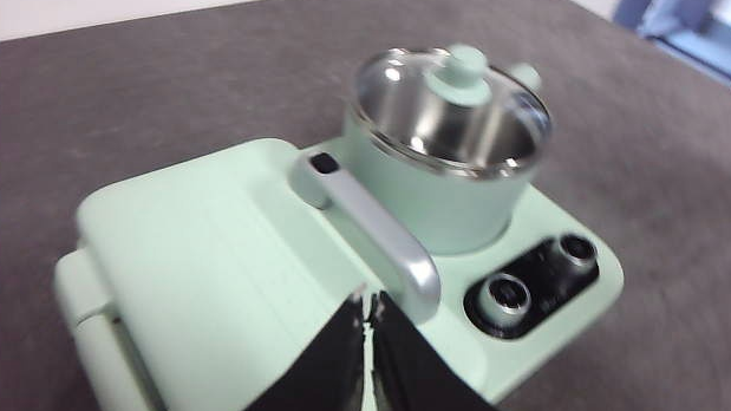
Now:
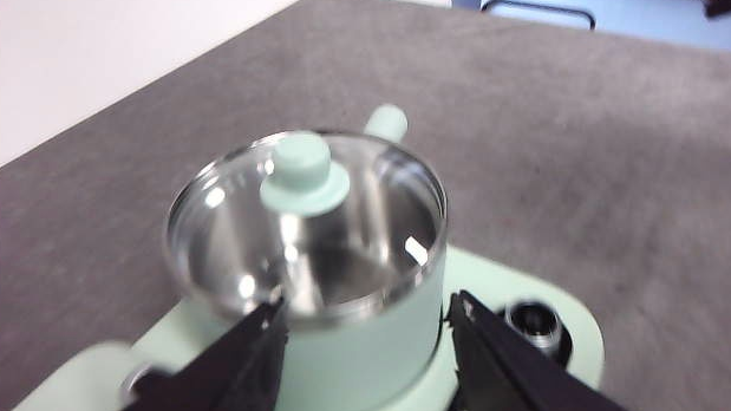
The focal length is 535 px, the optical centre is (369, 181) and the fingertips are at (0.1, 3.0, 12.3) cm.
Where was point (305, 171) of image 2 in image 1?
[464, 72]
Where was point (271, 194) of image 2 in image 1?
[433, 80]
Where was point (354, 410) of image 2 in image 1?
[427, 245]
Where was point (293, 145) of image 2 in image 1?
[463, 53]
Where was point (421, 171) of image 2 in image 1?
[541, 116]
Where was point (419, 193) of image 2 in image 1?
[530, 130]
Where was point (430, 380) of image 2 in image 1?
[484, 255]
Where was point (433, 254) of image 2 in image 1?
[523, 165]
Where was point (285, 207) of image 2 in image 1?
[440, 92]
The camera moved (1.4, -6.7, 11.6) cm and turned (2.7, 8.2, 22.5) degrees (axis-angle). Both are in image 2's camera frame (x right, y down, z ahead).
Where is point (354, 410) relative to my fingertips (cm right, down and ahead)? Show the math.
In image 1: (427, 245)
Lens distortion: small
With the camera's turn undone = (427, 245) rotated by (-2.7, -8.2, -22.5) degrees = (377, 257)
Parallax in y = 257 − 410 = -153 px
Pixels from centre = 257 − 181 = 76 px
Depth = (focal length × move down − pixels from centre × move ahead) ÷ parallax = (535 × (-6.7) − 76 × 11.6) ÷ (-153) = (-3584.5 − 881.6) ÷ (-153) = -4466.1 ÷ (-153) = 29.2 cm
Right of the camera = (x − centre x) × depth ÷ focal length = (354 − 369) × 29.2 ÷ 535 = -0.8 cm
Down from the camera = (y − centre y) × depth ÷ focal length = (410 − 181) × 29.2 ÷ 535 = 12.5 cm
Offset = (right, down, depth) − fingertips = (-0.8, 12.5, 29.2) − (0.1, 3.0, 12.3) = (-0.9, 9.5, 16.9) cm
Between the fingers? no
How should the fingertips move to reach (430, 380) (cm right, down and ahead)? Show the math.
In image 1: (484, 255)
Lens distortion: small
With the camera's turn undone = (484, 255) rotated by (-2.7, -8.2, -22.5) degrees = (432, 244)
Parallax in y = 244 − 380 = -136 px
Pixels from centre = 244 − 181 = 63 px
Depth = (focal length × move down − pixels from centre × move ahead) ÷ parallax = (535 × (-6.7) − 63 × 11.6) ÷ (-136) = (-3584.5 − 730.8) ÷ (-136) = -4315.3 ÷ (-136) = 31.7 cm
Right of the camera = (x − centre x) × depth ÷ focal length = (430 − 369) × 31.7 ÷ 535 = 3.6 cm
Down from the camera = (y − centre y) × depth ÷ focal length = (380 − 181) × 31.7 ÷ 535 = 11.8 cm
Offset = (right, down, depth) − fingertips = (3.6, 11.8, 31.7) − (0.1, 3.0, 12.3) = (3.5, 8.8, 19.4) cm
Between the fingers? no
